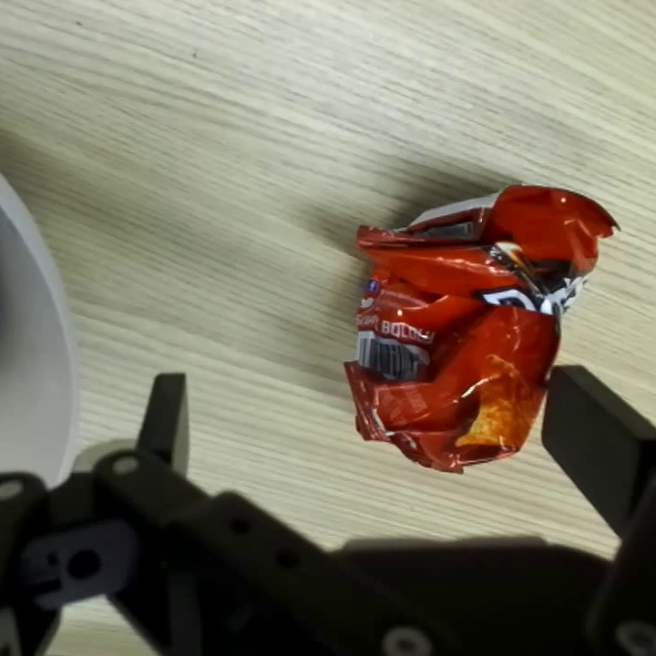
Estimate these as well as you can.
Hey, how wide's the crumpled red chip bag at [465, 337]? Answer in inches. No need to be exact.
3 in
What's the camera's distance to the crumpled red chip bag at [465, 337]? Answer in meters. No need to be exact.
0.25 m
